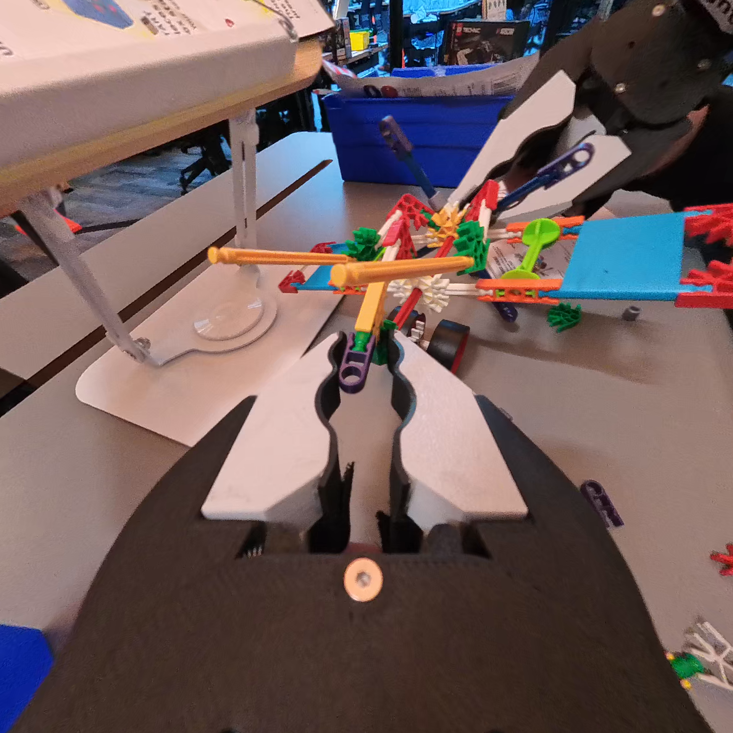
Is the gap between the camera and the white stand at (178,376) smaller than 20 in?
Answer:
yes
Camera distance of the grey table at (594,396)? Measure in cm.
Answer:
approx. 21.2 cm
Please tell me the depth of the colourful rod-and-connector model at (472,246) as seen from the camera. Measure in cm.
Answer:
approx. 15.9 cm
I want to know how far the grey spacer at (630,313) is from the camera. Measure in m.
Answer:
approx. 0.250 m
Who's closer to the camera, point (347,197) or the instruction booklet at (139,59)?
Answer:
the instruction booklet at (139,59)
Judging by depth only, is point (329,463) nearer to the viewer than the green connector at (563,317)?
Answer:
yes
